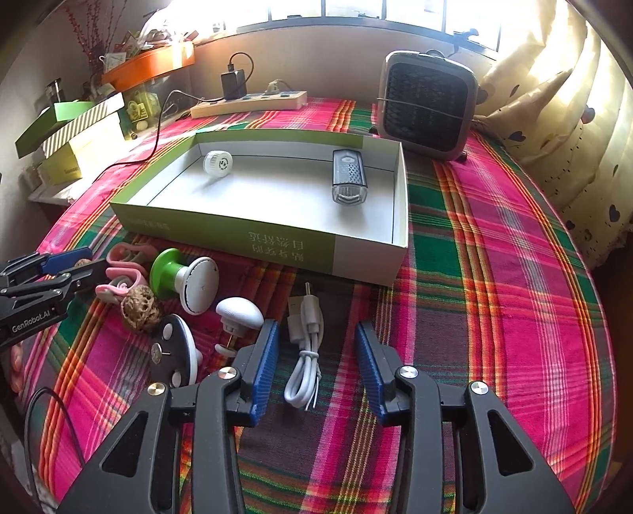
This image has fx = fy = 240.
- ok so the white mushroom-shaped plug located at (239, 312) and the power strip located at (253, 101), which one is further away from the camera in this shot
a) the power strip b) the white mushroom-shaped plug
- a
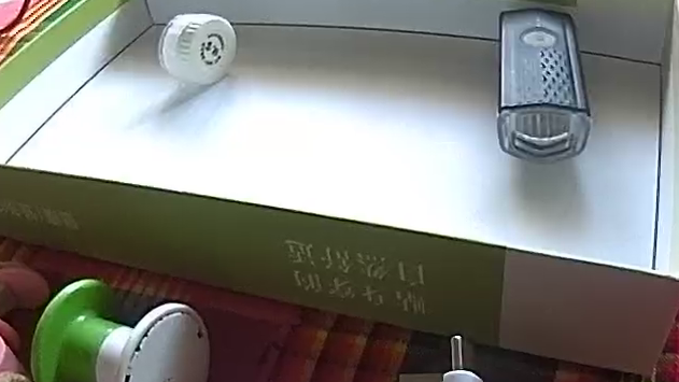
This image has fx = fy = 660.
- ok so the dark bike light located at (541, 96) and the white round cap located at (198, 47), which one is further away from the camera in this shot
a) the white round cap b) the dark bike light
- a
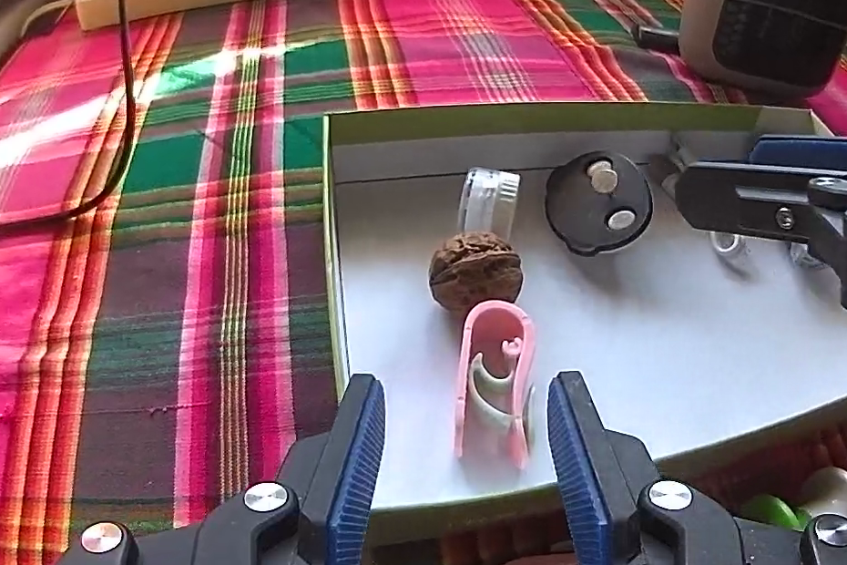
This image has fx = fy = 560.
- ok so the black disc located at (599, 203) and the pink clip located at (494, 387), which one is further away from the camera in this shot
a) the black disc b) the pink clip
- a
